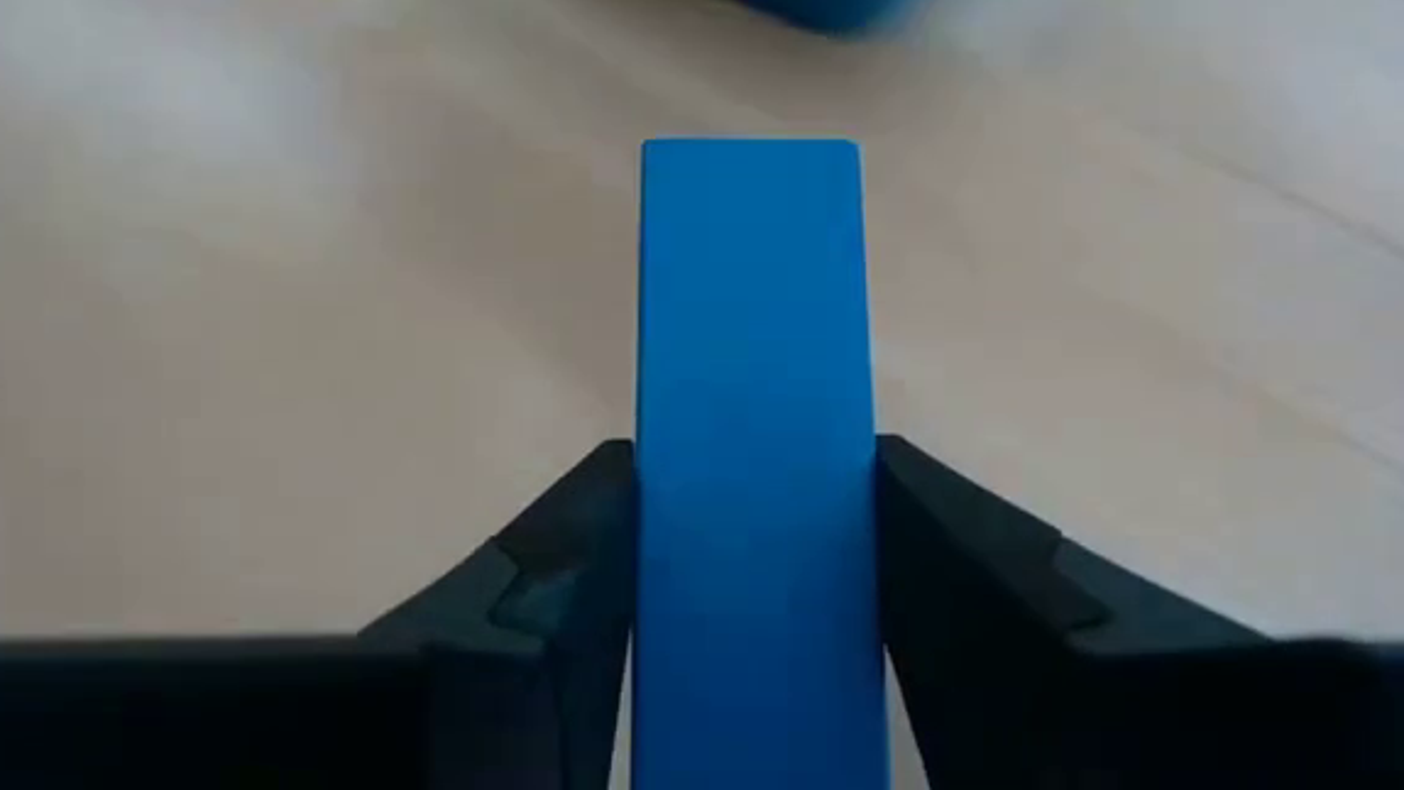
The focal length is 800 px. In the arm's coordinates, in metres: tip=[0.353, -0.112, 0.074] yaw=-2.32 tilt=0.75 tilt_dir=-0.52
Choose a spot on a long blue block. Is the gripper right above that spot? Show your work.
Long blue block: pixel (759, 708)
Spot straight below the gripper: (749, 487)
Gap right in the picture ≈ 0.001 m
Gap up in the picture ≈ -0.028 m
Picture right, in the arm's axes = (cos(yaw), sin(yaw)) = (cos(-2.32), sin(-2.32)) = (-0.681, -0.732)
Picture up, in the arm's axes = (-sin(yaw), cos(yaw)) = (0.732, -0.681)
Move = gap right × picture right + gap up × picture up = 0.001 × (-0.681, -0.732) + (-0.028) × (0.732, -0.681) = (-0.021, 0.018) m
Target = tip + move = (0.353, -0.112) + (-0.021, 0.018) = (0.332, -0.094) m
Length of the move = √((-0.021)² + 0.018²) = 0.028 m
Lined up (within 0.02 m)? 0.028 ≥ 0.02, so no
